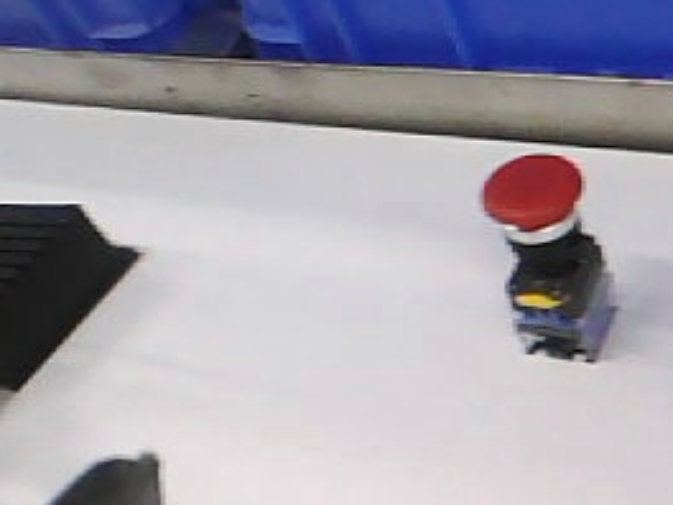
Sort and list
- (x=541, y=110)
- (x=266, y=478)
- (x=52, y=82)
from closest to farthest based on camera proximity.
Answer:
(x=266, y=478), (x=541, y=110), (x=52, y=82)

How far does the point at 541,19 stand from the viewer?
558 millimetres

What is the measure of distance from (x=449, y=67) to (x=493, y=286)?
0.445 ft

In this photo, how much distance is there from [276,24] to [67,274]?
0.541 feet

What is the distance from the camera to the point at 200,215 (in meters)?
0.635

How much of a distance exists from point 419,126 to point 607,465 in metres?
0.247

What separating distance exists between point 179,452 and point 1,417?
0.096 m

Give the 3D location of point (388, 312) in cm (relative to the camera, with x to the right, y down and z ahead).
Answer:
(2.2, 2.6, 53.7)

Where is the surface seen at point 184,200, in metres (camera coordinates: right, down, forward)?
(-0.077, -0.027, 0.649)

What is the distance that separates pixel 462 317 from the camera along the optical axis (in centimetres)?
51.9

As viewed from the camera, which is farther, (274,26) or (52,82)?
(52,82)

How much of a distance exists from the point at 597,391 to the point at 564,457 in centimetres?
3.2

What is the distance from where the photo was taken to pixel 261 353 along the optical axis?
1.778 feet

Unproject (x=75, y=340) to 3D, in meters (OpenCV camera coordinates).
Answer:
(-0.117, 0.039, 0.587)

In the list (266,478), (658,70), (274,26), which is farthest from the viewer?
(274,26)

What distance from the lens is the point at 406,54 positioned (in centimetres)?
61.9

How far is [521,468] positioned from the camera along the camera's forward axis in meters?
0.450

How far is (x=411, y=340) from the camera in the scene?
51.8 cm

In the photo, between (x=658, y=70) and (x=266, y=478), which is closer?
(x=266, y=478)

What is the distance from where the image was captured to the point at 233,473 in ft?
1.621

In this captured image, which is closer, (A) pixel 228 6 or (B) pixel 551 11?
(B) pixel 551 11

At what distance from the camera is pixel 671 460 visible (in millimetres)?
432

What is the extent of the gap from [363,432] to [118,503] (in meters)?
0.387
